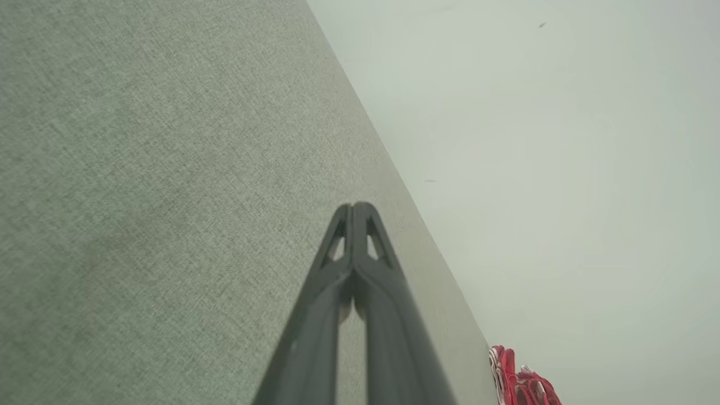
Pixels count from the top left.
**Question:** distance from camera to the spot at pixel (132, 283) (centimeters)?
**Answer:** 14.0 centimeters.

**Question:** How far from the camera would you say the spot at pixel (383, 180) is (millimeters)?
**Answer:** 428 millimeters.

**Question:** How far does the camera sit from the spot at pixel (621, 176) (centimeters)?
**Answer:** 63.3 centimeters.

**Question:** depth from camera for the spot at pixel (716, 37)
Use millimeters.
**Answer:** 485 millimeters.

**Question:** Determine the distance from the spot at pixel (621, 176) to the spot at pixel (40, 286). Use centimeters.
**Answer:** 77.8 centimeters.

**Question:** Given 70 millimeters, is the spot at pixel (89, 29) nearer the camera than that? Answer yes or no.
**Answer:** No.

